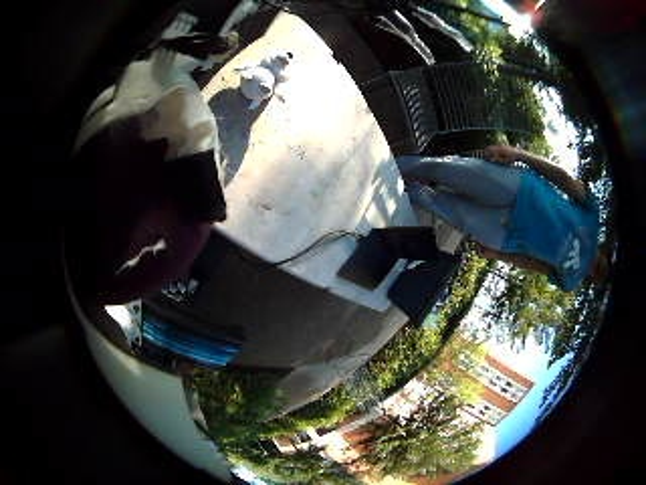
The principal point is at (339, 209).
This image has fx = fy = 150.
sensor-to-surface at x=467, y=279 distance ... 3.50 m
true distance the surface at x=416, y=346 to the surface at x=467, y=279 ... 2.44 m
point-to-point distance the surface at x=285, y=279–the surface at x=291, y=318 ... 0.46 m
